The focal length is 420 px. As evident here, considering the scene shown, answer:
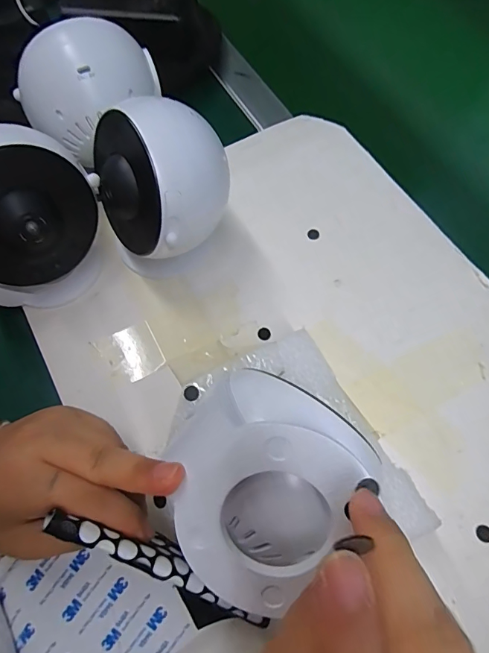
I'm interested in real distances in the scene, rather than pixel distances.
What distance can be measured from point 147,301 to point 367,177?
0.779ft

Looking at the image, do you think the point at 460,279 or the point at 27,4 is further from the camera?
the point at 27,4

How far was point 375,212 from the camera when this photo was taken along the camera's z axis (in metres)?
0.389

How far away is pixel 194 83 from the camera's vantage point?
432 millimetres

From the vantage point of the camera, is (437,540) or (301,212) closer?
(437,540)

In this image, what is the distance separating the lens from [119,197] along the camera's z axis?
292 mm

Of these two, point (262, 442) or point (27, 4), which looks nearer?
point (262, 442)

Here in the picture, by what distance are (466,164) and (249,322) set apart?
108.2 centimetres

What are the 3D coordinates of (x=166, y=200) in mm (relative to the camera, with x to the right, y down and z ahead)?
(-50, -80, 262)

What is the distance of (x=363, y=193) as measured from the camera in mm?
398

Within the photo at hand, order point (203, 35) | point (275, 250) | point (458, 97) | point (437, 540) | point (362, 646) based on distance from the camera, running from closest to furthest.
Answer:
point (362, 646), point (437, 540), point (275, 250), point (203, 35), point (458, 97)

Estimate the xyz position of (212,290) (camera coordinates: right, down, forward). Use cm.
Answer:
(-2.8, -3.0, 35.0)

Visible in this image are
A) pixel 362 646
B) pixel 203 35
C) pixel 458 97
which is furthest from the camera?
pixel 458 97

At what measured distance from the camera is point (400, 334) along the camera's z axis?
0.339 metres

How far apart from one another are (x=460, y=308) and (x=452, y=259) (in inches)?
1.79

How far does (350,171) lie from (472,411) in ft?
0.778

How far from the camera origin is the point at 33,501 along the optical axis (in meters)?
0.176

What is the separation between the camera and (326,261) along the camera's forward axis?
36.7cm

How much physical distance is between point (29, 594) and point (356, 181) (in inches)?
16.11

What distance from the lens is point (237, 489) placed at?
190mm

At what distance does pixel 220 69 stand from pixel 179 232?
28.3cm

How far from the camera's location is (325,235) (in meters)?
0.381

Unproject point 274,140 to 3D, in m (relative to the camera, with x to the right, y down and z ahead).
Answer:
(0.028, -0.186, 0.425)
